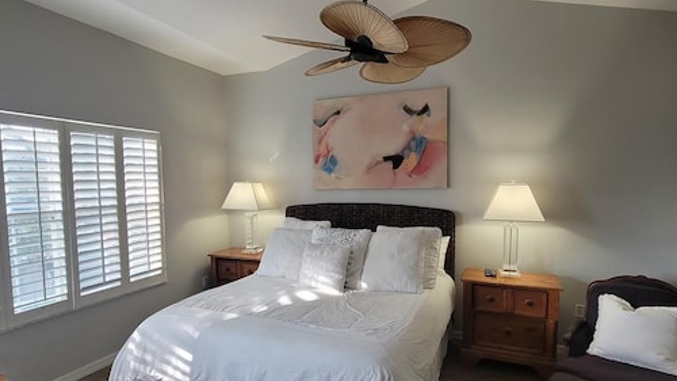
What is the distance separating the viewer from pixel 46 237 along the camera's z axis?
275cm

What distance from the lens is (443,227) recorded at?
11.1ft

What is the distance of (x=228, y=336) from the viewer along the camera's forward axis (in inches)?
80.9

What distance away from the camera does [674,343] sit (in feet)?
6.64

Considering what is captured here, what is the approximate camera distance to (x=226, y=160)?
14.9ft

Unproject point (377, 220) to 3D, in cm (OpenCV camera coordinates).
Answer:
(38, 30, 364)

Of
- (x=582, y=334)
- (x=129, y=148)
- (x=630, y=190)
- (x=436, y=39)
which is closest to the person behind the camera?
(x=436, y=39)

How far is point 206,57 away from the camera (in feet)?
12.9

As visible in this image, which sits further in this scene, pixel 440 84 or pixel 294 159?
pixel 294 159

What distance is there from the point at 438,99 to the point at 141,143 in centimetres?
271

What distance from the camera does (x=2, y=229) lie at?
250cm

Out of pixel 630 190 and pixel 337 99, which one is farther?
pixel 337 99

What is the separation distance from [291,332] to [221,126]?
3070 mm

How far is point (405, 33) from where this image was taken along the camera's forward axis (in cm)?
174

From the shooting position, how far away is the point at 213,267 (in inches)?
161

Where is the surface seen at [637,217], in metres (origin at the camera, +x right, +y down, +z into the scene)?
(2.36, 0.22, 2.86)

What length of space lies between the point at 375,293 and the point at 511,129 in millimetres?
1831

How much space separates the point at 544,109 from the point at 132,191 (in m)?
3.62

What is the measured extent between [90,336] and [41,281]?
0.65 m

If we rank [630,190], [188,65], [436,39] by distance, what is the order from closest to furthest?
1. [436,39]
2. [630,190]
3. [188,65]

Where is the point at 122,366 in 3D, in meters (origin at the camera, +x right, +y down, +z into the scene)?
(-1.30, 1.07, 2.29)

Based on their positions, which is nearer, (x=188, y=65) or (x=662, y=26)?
(x=662, y=26)

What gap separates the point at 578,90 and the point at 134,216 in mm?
3915
